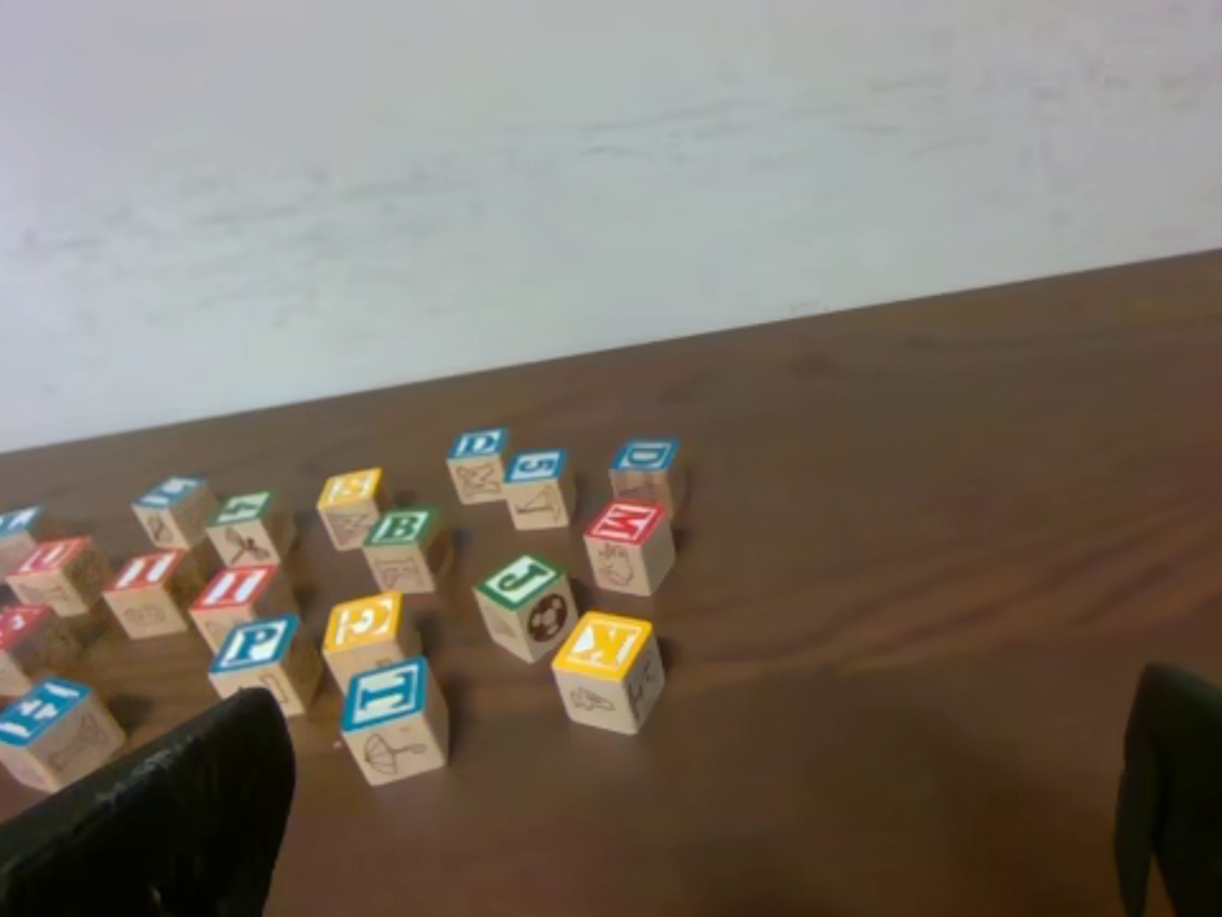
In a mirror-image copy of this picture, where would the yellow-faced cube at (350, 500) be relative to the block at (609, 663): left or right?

right

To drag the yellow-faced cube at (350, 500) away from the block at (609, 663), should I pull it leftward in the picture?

yes

